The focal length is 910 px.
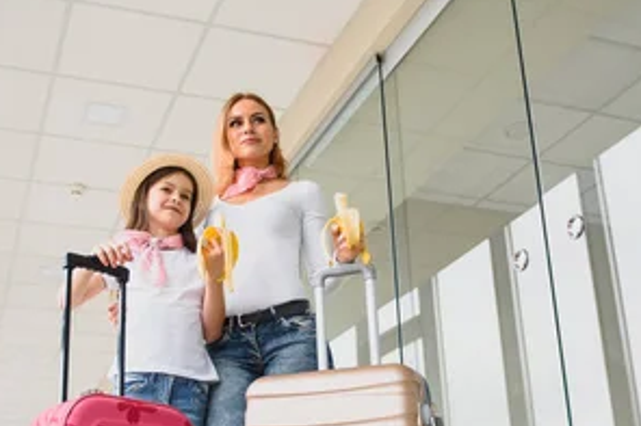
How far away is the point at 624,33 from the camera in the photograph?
2.69m

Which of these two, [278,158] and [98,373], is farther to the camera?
[98,373]

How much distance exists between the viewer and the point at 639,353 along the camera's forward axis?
243 centimetres

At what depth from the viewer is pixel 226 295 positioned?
6.79 feet

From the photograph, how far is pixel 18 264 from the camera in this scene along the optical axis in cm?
661

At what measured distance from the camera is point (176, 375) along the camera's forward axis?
197 cm

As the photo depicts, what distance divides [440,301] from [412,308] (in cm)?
23

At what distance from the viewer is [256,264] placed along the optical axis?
207cm

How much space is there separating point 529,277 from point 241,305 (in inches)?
49.0

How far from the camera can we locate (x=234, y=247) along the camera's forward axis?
6.33 ft

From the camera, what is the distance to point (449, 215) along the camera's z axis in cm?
349

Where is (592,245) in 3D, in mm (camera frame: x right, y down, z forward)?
(788, 97, 2668)

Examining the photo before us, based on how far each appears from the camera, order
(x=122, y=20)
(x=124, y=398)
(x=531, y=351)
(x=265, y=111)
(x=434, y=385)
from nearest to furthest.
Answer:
(x=124, y=398)
(x=265, y=111)
(x=531, y=351)
(x=434, y=385)
(x=122, y=20)

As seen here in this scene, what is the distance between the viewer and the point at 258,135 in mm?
2324

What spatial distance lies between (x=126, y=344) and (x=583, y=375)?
4.49 feet

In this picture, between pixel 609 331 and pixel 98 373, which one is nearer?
pixel 609 331

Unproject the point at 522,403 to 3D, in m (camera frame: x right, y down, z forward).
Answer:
(0.65, 0.61, 2.92)

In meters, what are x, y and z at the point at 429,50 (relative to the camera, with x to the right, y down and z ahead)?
(0.46, -0.68, 3.92)

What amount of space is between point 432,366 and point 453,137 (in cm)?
89

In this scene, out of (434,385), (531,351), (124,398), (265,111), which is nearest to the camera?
(124,398)

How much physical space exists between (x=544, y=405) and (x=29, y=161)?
352cm

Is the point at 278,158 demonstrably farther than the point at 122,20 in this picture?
No

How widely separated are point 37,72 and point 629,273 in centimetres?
306
